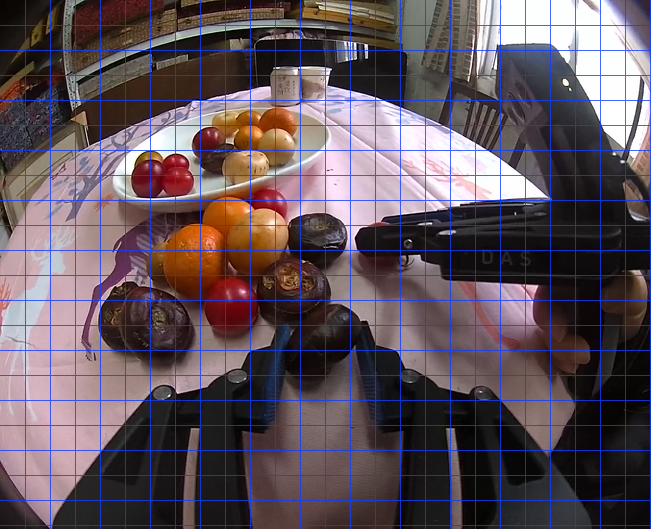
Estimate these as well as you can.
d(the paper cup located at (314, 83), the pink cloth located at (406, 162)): 33.5 cm
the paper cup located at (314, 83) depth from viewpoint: 43.5 cm
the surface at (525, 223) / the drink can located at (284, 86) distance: 52.3 cm
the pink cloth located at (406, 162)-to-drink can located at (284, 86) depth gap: 14.0 cm
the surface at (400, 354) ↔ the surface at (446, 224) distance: 7.2 cm
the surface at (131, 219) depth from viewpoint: 19.4 cm
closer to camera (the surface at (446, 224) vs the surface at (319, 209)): the surface at (446, 224)
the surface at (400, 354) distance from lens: 12.6 cm
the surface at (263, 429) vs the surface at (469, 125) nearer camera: the surface at (263, 429)
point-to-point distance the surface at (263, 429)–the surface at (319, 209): 17.6 cm
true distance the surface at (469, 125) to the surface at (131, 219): 104.1 cm
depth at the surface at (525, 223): 7.3 cm
